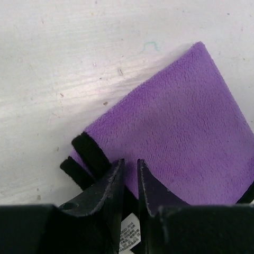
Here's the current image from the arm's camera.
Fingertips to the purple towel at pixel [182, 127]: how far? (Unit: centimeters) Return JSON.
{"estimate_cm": 5.7}
